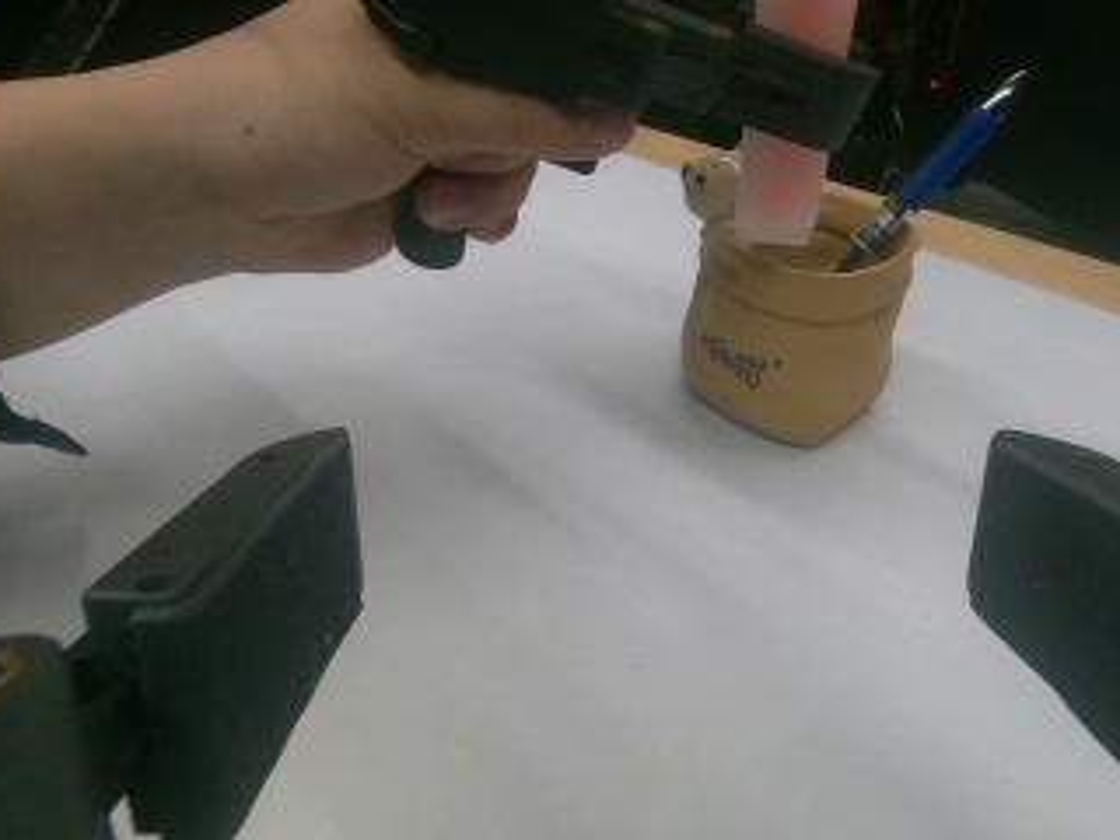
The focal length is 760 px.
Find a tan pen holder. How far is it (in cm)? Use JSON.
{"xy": [789, 323], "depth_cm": 26.7}
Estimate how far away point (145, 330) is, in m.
0.386
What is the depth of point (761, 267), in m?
0.263
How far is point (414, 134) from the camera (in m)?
0.197
